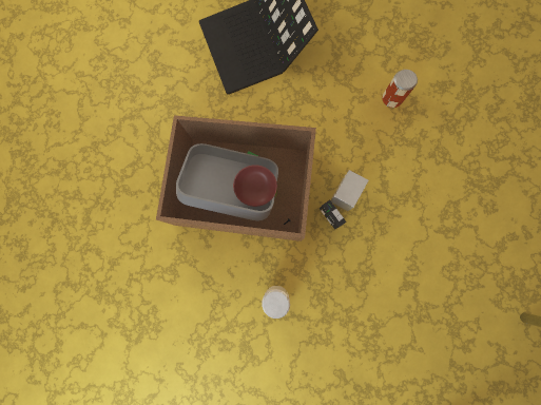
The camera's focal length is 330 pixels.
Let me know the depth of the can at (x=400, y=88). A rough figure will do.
97 centimeters

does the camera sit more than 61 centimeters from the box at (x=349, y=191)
yes

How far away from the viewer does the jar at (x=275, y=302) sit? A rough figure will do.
87 centimeters

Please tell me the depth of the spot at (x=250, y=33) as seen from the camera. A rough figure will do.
113 centimeters

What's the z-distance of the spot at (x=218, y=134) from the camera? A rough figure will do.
101 centimeters

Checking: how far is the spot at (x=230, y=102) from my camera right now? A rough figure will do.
111 centimeters

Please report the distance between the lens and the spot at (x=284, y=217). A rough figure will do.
104 centimeters

